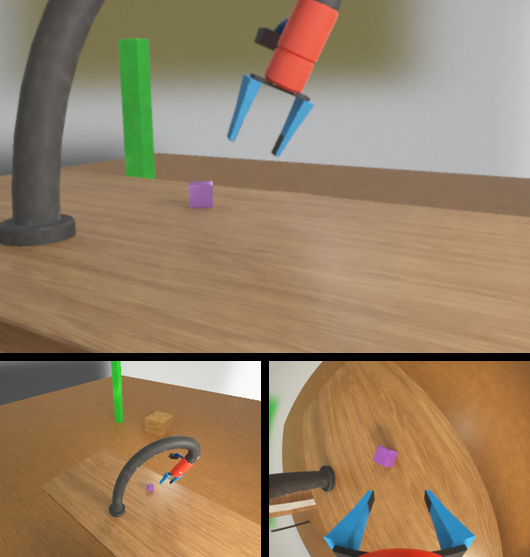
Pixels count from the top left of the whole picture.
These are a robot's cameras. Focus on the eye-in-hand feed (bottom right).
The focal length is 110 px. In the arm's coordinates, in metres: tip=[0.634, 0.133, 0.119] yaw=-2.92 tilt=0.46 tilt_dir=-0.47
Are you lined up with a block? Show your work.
Block: pixel (385, 456)
Spot straight below the gripper: (414, 484)
Error right in the picture ≈ -0.051 m
Error up in the picture ≈ 0.058 m
Picture right, in the arm's axes = (cos(yaw), sin(yaw)) = (cos(-2.92), sin(-2.92)) = (-0.976, -0.220)
Picture up, in the arm's axes = (-sin(yaw), cos(yaw)) = (0.220, -0.976)
Move = error right × picture right + error up × picture up = -0.051 × (-0.976, -0.220) + 0.058 × (0.220, -0.976) = (0.063, -0.045) m
Target = tip + move = (0.634, 0.133) + (0.063, -0.045) = (0.697, 0.088) m
Length of the move = √(0.063² + (-0.045)²) = 0.077 m
Lined up (within 0.02 m)? 0.077 ≥ 0.02, so no
